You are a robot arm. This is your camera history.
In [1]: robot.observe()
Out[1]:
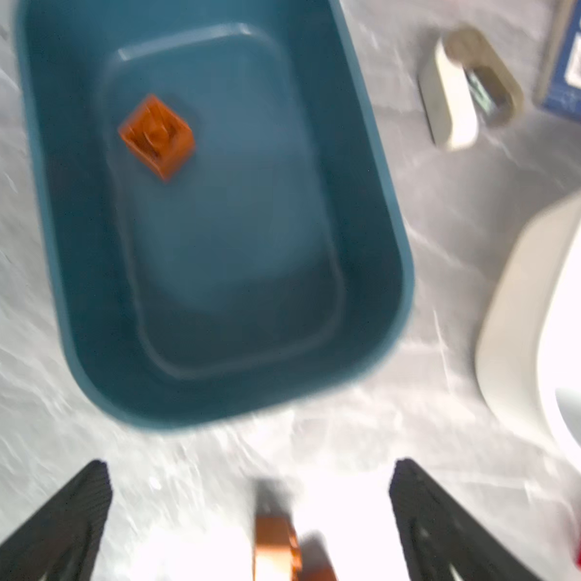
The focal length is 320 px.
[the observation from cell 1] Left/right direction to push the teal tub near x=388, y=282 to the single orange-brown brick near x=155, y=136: left.
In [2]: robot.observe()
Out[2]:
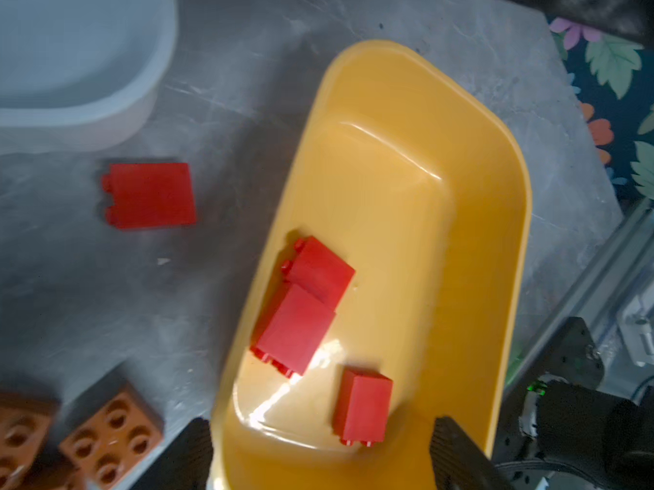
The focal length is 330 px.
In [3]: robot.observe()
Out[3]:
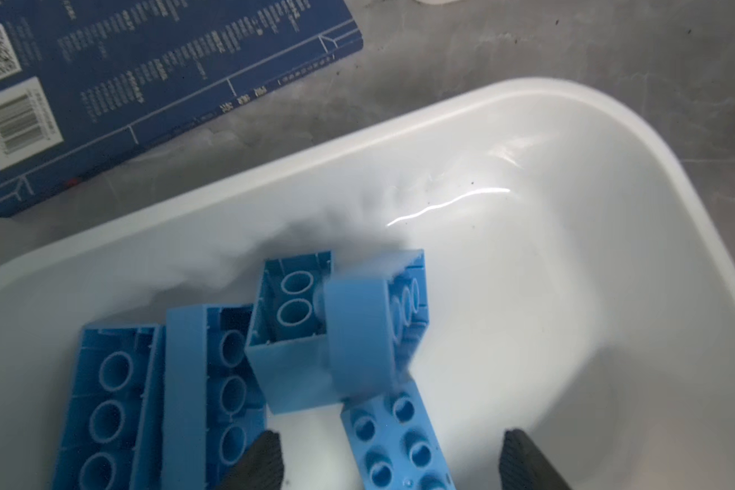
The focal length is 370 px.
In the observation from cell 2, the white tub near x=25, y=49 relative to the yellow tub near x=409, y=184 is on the left.
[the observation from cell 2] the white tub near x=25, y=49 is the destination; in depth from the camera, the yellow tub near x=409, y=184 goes closer
